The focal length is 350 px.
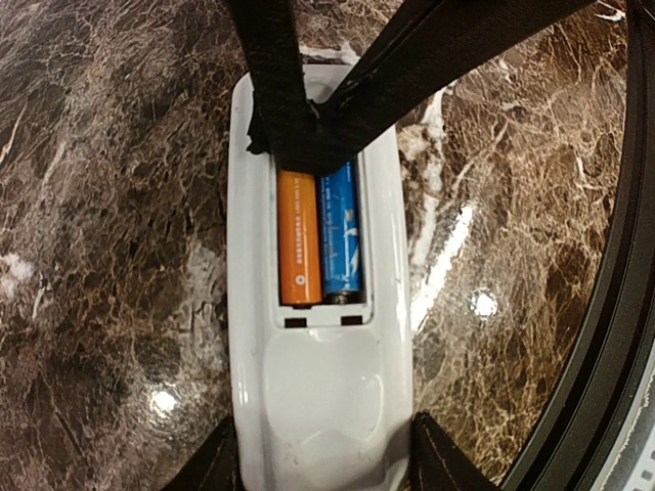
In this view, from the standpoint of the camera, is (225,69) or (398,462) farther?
(225,69)

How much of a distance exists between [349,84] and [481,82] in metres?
0.082

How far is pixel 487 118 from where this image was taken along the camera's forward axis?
0.120m

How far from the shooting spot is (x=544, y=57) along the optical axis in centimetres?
13.0

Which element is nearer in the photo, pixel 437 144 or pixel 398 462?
pixel 398 462

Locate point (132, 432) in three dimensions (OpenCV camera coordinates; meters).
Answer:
(-0.060, 0.060, 0.092)

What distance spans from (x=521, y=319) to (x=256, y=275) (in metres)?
0.092

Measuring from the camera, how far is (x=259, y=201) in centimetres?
8.8

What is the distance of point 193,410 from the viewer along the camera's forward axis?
9.5 cm

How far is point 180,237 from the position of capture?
0.338 feet

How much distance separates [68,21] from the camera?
0.112 metres

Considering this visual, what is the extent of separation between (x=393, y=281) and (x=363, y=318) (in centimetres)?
1.2

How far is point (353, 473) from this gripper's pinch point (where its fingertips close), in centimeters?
1.7

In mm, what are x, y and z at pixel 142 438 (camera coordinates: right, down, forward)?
(-57, 62, 92)

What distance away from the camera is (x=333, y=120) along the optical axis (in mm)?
74

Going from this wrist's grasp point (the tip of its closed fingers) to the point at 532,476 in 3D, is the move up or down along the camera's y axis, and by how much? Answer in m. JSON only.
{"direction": "down", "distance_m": 0.036}

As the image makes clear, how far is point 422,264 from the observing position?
0.108m

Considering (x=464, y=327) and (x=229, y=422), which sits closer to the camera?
(x=229, y=422)

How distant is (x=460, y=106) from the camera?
119 millimetres

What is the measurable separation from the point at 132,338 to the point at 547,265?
146 millimetres

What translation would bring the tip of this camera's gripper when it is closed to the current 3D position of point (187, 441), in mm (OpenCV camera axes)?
(-44, 7, 1)

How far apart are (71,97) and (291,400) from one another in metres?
0.136

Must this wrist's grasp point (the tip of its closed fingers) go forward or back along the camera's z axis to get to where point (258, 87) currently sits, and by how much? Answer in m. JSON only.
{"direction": "back", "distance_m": 0.031}

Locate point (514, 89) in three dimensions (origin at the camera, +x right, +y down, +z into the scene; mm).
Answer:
(84, -67, 124)
